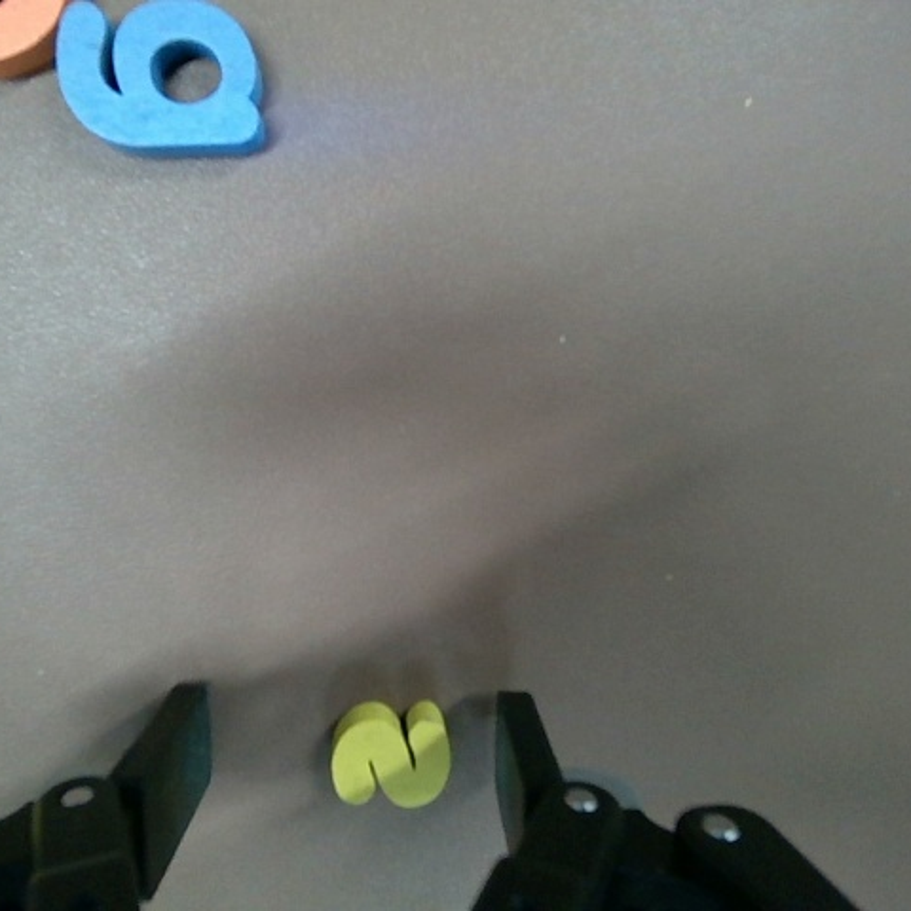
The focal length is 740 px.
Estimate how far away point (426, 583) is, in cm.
15.2
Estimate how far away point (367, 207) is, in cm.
13.9
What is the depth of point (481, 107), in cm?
13.8
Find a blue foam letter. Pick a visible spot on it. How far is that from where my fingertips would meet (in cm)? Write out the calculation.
Where the fingertips would meet: at (356, 725), depth ≈ 16.4 cm
Blue foam letter: at (137, 118), depth ≈ 12.5 cm
Ahead = object depth - fingertip depth = 12.5 - 16.4 = -3.9 cm
Right of the fingertips ≈ -3.5 cm
Down from the fingertips ≈ -11.8 cm
Total distance = √(ahead² + right² + down²) = √((-3.9)² + (-3.5)² + (-11.8)²) = 12.9 cm
